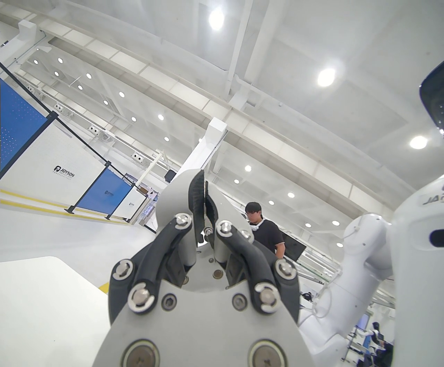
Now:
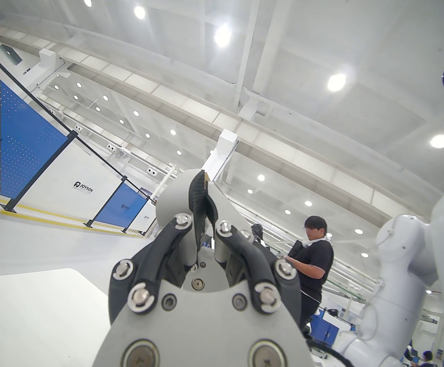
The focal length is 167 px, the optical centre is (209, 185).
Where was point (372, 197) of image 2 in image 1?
[350, 192]
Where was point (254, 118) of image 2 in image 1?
[244, 108]
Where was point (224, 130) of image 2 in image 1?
[214, 118]
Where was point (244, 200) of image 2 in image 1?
[230, 190]
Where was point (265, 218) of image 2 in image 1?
hidden
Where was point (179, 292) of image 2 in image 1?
on the gripper
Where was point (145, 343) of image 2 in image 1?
on the gripper
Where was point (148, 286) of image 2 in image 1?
on the gripper
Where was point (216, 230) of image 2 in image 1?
on the gripper
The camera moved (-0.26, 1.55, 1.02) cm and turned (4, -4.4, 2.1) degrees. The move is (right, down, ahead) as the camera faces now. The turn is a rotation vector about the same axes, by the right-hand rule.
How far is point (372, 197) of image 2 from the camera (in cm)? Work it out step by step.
In image 1: (350, 192)
Lens distortion: too large to triangulate
Depth by eye ≈ 392.2 cm
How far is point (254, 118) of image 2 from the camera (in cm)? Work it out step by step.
In image 1: (244, 108)
Lens distortion: small
Corrected for the turn = (244, 108) rotated by (-4, 4.4, -2.1) degrees = (254, 119)
Shift in y = 119 − 118 = 1 px, too small to triangulate
Depth by eye ≈ 466.0 cm
